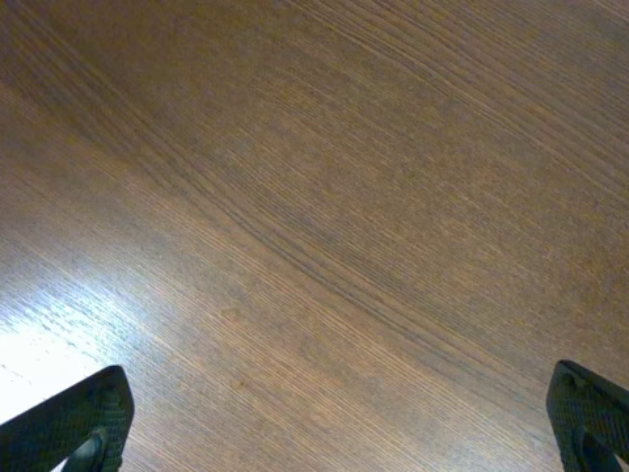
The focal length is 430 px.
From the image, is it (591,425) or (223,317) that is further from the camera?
(223,317)

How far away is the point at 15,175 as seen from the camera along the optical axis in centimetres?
36.1

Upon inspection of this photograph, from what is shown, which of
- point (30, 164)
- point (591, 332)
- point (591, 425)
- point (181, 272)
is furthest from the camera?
point (30, 164)

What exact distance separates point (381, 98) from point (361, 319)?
16.1 cm

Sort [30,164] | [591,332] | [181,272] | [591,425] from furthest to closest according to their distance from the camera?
1. [30,164]
2. [181,272]
3. [591,332]
4. [591,425]

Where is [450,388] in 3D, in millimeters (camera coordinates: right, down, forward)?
(97, 109, 297)

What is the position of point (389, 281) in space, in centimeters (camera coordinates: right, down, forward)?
(5.5, 3.3, 30.5)

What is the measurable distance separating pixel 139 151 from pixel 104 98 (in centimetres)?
5.3

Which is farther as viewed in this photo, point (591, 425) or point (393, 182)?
point (393, 182)

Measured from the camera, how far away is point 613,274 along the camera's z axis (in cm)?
27.8

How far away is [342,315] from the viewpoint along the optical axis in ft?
1.022

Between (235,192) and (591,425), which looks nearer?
(591,425)

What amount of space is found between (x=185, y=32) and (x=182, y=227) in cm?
15.2

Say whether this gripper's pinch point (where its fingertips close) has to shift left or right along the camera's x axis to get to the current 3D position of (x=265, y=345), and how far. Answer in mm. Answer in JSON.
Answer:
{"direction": "left", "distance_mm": 42}

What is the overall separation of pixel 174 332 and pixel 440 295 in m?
0.203

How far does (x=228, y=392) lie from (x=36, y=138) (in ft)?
0.842

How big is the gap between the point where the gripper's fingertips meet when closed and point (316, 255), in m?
0.221

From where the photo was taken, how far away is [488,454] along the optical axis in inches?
11.49

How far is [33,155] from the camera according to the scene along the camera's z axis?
35.8 centimetres

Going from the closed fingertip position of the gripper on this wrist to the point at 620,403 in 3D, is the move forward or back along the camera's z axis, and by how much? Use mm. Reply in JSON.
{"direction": "back", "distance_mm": 23}

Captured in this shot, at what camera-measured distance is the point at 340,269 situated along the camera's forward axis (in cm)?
31.2

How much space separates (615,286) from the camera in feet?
0.911

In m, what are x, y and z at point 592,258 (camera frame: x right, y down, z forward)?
(0.193, 0.016, 0.280)

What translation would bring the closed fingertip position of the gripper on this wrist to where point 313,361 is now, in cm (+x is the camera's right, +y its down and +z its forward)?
(-0.6, 5.9, 22.0)

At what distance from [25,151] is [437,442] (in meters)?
0.393

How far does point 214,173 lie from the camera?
0.330m

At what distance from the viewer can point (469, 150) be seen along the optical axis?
0.296 m
